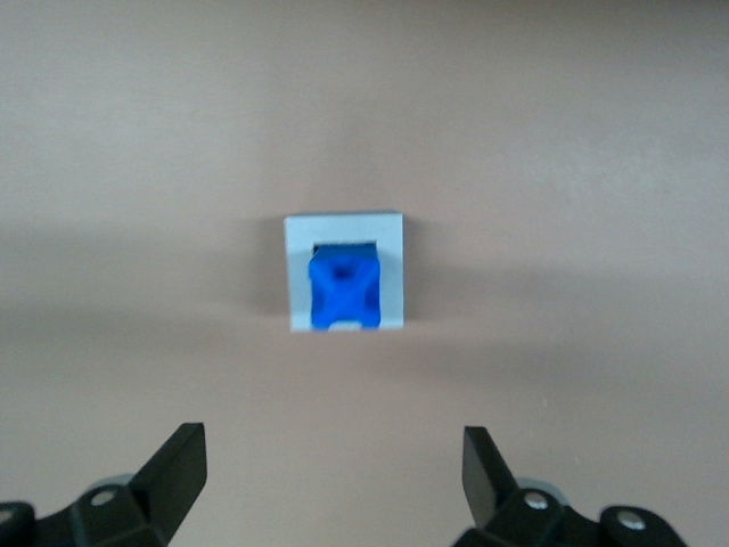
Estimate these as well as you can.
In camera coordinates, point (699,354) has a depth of 45.2 cm.
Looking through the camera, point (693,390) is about 45.9 cm away.
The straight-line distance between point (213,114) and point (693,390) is 55.5 cm.
